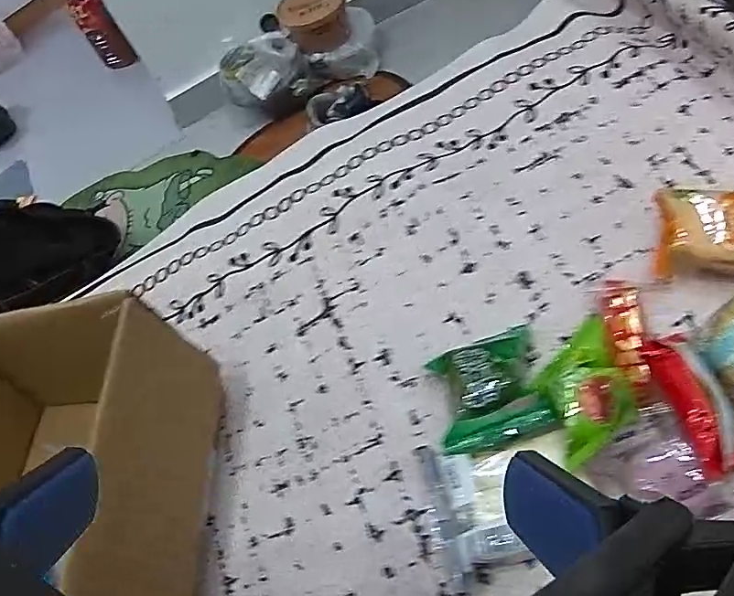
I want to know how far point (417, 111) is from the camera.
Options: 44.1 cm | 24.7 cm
44.1 cm
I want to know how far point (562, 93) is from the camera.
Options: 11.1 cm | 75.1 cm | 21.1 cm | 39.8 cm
39.8 cm
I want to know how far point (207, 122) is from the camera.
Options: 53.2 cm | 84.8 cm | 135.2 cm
135.2 cm
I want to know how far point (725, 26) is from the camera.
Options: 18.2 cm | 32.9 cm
32.9 cm
